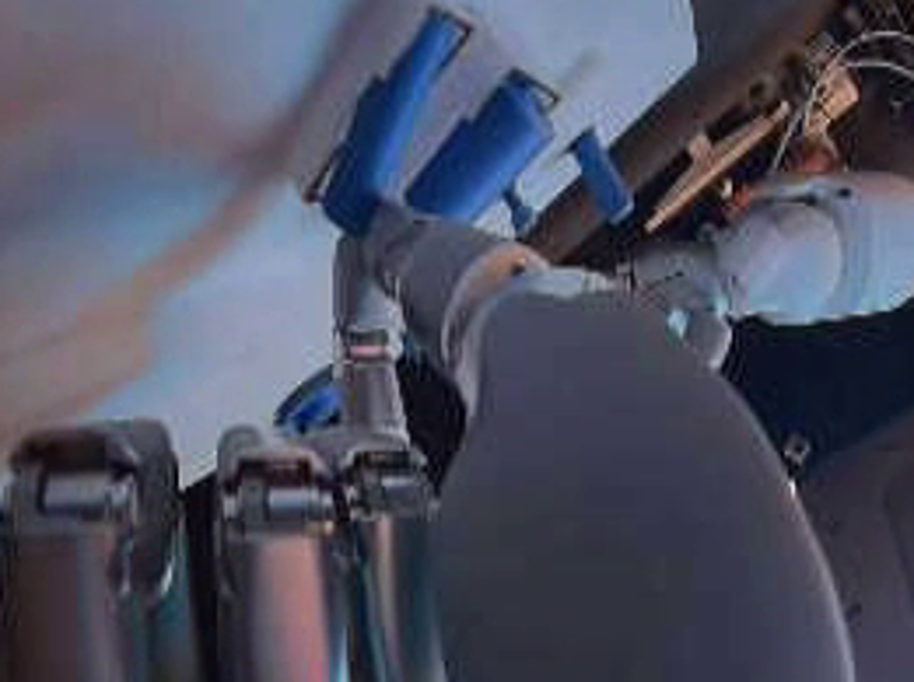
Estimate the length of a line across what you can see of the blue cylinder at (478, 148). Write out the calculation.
True span ≈ 2.1 cm
Edge pixels: (457, 131), (514, 177)
Span in pixels = √((514 - 457)² + (177 - 131)²) = 73 px
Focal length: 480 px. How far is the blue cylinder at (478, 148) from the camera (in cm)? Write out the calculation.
Depth = focal length · true span / span in pixels = 480 · 2.1 / 73 = 13.8 cm
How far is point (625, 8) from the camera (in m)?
0.175
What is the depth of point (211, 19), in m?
0.072
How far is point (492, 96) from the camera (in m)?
0.128
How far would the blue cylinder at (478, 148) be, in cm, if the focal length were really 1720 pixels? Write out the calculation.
Depth = focal length · true span / span in pixels = 1720 · 2.1 / 73 = 49.5 cm
